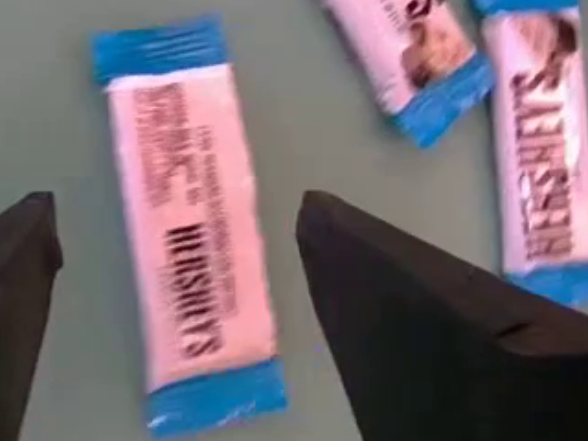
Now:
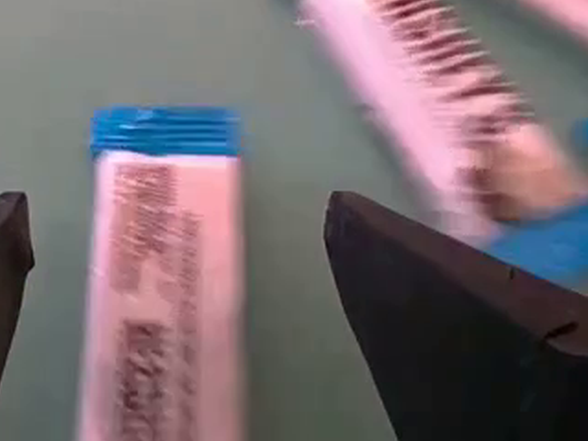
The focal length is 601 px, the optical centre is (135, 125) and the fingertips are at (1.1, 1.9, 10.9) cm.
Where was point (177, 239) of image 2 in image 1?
[195, 149]
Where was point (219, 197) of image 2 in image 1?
[222, 104]
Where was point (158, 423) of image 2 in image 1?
[205, 294]
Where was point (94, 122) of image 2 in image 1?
[96, 48]
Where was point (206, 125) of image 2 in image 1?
[198, 36]
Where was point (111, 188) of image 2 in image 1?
[129, 116]
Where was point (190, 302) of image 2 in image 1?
[216, 200]
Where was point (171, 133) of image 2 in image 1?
[169, 48]
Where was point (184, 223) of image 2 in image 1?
[198, 134]
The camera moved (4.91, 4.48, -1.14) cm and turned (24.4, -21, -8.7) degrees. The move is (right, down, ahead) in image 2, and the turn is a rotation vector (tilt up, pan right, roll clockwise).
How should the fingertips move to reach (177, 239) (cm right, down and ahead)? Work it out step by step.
In image 1: (195, 149)
Lens distortion: small
With the camera's turn undone = (195, 149) rotated by (-24.4, 21, 8.7) degrees = (436, 482)
Parallax in x = 436 - 177 = 259 px
Pixels from centre = 436 - 135 = 301 px
Depth = (focal length * move right - pixels from centre * move ahead) / parallax = (601 * 4.91 - 301 * (-1.14)) / 259 = (2950.91 - (-343.14)) / 259 = 3294.05 / 259 = 12.7 cm
Right of the camera = (x - centre x) * depth / focal length = (177 - 135) * 12.7 / 601 = 0.9 cm
Down from the camera = (y - centre y) * depth / focal length = (239 - 125) * 12.7 / 601 = 2.4 cm
Offset = (right, down, depth) - fingertips = (0.9, 2.4, 12.7) - (1.1, 1.9, 10.9) = (-0.2, 0.5, 1.8) cm
Would closing now pinch that exact spot? maybe
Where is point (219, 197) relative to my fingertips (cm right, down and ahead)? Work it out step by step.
In image 1: (222, 104)
Lens distortion: small
With the camera's turn undone = (222, 104) rotated by (-24.4, 21, 8.7) degrees = (476, 429)
Parallax in x = 476 - 219 = 257 px
Pixels from centre = 476 - 135 = 341 px
Depth = (focal length * move right - pixels from centre * move ahead) / parallax = (601 * 4.91 - 341 * (-1.14)) / 257 = (2950.91 - (-388.74)) / 257 = 3339.65 / 257 = 13.0 cm
Right of the camera = (x - centre x) * depth / focal length = (219 - 135) * 13.0 / 601 = 1.8 cm
Down from the camera = (y - centre y) * depth / focal length = (197 - 125) * 13.0 / 601 = 1.6 cm
Offset = (right, down, depth) - fingertips = (1.8, 1.6, 13.0) - (1.1, 1.9, 10.9) = (0.7, -0.3, 2.1) cm
Would closing now pinch that exact spot? no
